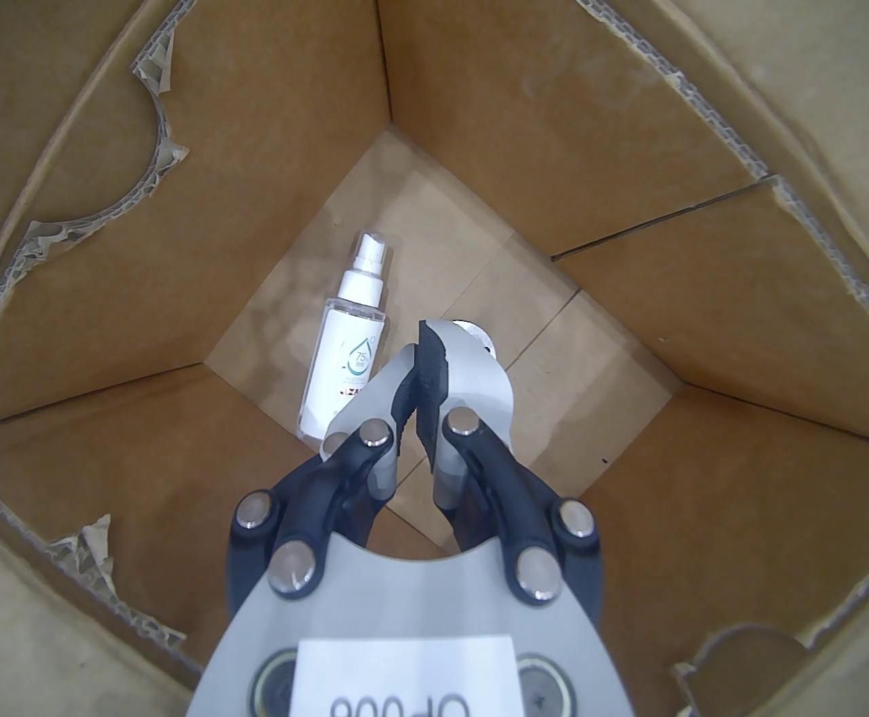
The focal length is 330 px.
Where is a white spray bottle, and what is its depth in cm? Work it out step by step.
Pixel: (351, 327)
Edge pixels: (319, 335), (376, 349)
Span in the image = sqrt((376 - 319)^2 + (349 - 335)^2) = 59 px
Physical span: about 3.5 cm
Depth = focal length * physical span / span in the image = 330 * 3.5 / 59 = 19.6 cm
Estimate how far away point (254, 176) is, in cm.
14.1
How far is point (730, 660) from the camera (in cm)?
11.4
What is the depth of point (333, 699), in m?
0.04
